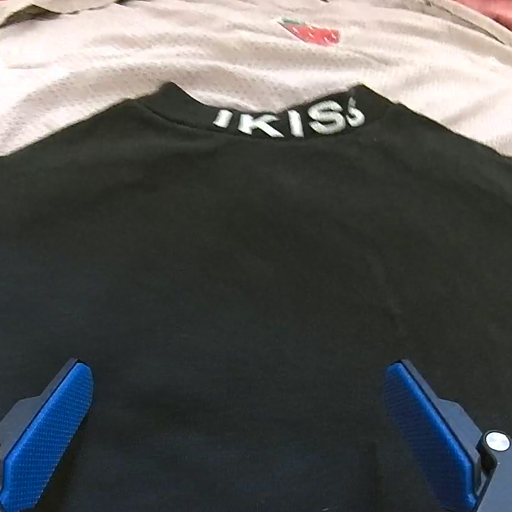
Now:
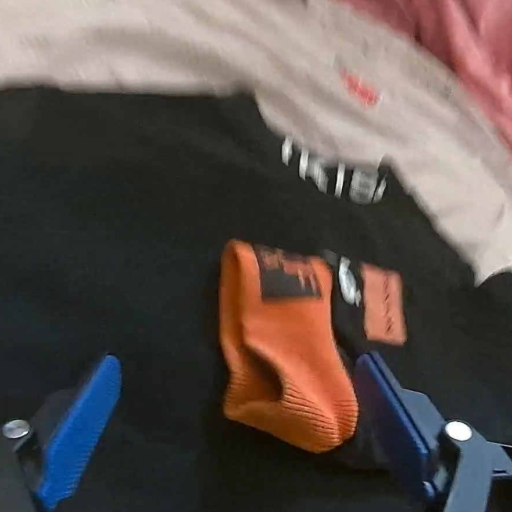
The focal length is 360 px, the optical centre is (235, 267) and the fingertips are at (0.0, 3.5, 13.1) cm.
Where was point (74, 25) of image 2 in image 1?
[13, 103]
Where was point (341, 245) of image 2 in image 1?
[315, 184]
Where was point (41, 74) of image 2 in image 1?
out of view
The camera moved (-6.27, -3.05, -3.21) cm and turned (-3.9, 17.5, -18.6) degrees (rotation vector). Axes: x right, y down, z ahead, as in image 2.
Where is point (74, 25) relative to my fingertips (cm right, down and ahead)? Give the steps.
Same point in image 1: (13, 103)
Lens distortion: too large to triangulate
Depth by eye ≈ 17.7 cm
Right of the camera ≈ -10.5 cm
Down from the camera ≈ -15.7 cm
Offset = (right, down, depth) - fingertips = (-10.5, -15.7, 17.7) - (0.0, 3.5, 13.1) = (-10.5, -19.2, 4.6) cm
Between the fingers? no
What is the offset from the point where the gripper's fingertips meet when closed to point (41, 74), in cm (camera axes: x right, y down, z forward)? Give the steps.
Same point in image 1: out of view, so can't triangulate
Depth by eye ≈ 15.9 cm
Right of the camera ≈ -10.9 cm
Down from the camera ≈ -10.9 cm
Offset = (right, down, depth) - fingertips = (-10.9, -10.9, 15.9) - (0.0, 3.5, 13.1) = (-10.9, -14.4, 2.8) cm
Between the fingers? no
